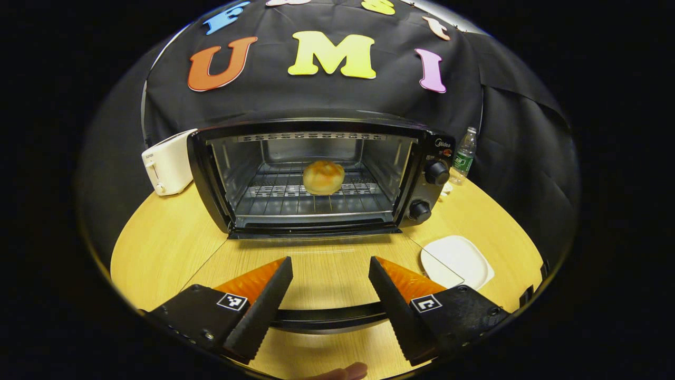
Question: In a horizontally flipped print of this photo, which half, left or right, should you tell a friend to check for the part of the white plate located at column 455, row 263?
Answer: left

Question: If the camera turned toward the white plate located at column 455, row 263 and badly overshot, from which edge of the view would the white plate located at column 455, row 263 leave, right or left?
Answer: left

